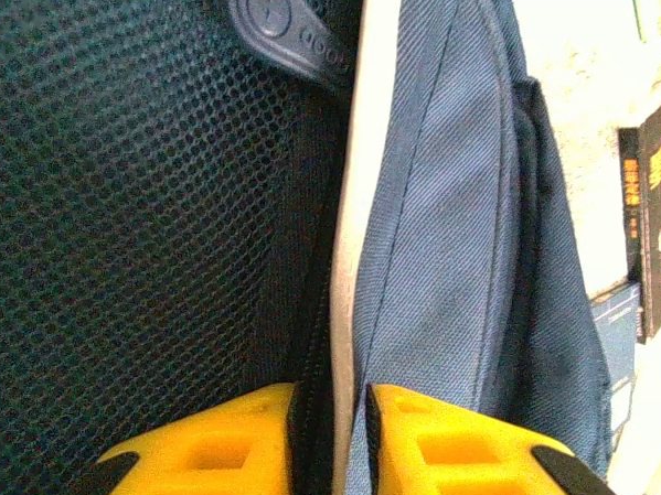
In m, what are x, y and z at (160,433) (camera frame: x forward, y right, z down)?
(0.068, -0.027, 0.030)

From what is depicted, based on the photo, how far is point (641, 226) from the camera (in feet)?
1.112

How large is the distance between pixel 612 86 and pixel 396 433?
32.7cm

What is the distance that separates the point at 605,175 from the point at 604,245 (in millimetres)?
53

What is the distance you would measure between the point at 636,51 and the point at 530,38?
15.4cm

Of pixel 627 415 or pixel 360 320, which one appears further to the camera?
pixel 627 415

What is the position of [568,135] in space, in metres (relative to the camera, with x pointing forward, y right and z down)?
(0.265, 0.148, -0.070)

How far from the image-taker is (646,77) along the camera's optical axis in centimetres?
33.3

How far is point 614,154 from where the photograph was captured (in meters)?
0.315

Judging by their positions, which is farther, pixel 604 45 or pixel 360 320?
pixel 604 45

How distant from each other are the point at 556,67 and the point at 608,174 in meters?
0.111

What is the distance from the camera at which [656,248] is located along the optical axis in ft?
1.188

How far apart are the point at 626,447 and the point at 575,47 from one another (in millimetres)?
392

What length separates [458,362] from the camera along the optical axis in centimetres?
11.8

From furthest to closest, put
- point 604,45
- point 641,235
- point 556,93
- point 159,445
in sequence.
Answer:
1. point 641,235
2. point 604,45
3. point 556,93
4. point 159,445

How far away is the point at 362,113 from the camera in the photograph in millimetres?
74

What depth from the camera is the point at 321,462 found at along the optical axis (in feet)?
0.270

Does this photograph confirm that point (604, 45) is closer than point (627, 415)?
Yes

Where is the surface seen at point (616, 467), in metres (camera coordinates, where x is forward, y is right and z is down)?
(0.419, 0.280, 0.216)

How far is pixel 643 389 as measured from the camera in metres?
0.440

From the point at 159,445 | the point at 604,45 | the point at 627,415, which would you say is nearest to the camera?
the point at 159,445

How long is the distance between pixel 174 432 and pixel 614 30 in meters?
0.353

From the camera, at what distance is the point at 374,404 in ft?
0.274
